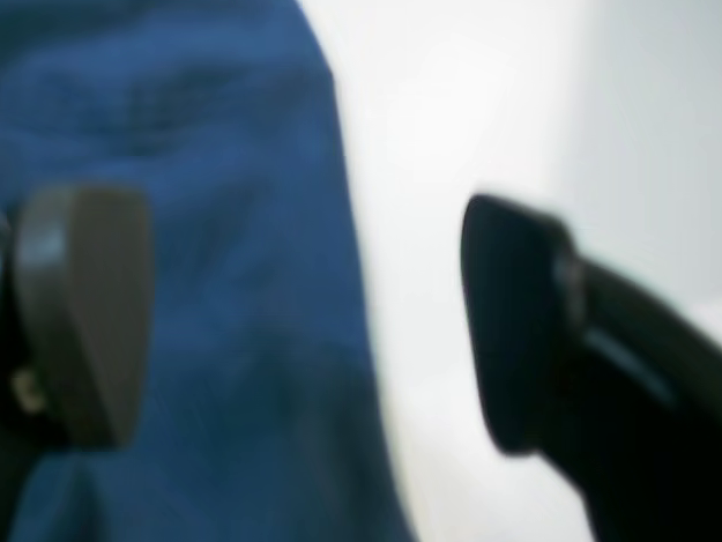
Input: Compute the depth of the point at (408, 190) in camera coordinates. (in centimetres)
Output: 18.9 centimetres or so.
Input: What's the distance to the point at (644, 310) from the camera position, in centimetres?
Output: I'd say 7.9 centimetres.
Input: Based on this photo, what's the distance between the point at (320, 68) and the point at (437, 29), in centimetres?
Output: It comes to 3.9 centimetres.
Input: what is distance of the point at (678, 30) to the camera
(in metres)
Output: Maybe 0.215 metres.
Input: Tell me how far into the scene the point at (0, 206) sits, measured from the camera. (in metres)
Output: The point at (0, 206) sits about 0.163 metres away.
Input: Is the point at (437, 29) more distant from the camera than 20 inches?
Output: No.
